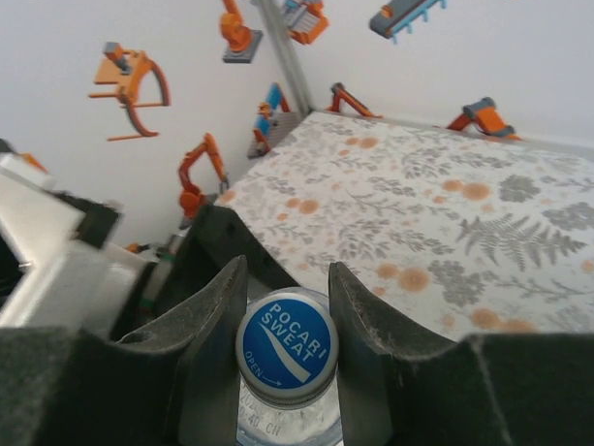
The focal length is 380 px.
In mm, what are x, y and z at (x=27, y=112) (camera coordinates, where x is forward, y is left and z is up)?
(623, 448, 183)

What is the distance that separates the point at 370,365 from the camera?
0.237 feet

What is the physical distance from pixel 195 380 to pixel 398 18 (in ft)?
2.523

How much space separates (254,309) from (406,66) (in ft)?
2.485

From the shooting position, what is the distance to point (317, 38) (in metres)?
0.855

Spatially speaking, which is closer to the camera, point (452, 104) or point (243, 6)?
point (452, 104)

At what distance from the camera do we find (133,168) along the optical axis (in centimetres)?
77.7

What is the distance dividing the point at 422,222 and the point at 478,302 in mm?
163

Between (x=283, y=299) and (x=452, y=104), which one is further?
(x=452, y=104)

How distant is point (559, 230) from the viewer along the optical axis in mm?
523

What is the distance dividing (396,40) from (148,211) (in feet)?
2.036

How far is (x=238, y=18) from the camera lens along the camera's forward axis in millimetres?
832

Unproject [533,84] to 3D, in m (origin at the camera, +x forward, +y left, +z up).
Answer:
(0.613, -0.383, 0.224)

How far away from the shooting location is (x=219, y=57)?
829 mm

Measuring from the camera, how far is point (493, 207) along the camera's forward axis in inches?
23.12

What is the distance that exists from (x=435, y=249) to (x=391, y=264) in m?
0.068

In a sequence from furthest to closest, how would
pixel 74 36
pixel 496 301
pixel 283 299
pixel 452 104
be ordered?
1. pixel 452 104
2. pixel 74 36
3. pixel 496 301
4. pixel 283 299

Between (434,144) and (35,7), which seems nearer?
(35,7)

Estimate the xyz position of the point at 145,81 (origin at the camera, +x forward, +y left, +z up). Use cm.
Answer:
(73.7, 29.6, 27.6)

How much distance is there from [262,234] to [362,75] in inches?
16.79

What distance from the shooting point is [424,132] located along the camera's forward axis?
2.523 ft

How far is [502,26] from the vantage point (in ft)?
1.911

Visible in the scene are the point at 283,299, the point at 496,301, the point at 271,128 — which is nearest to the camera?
the point at 283,299
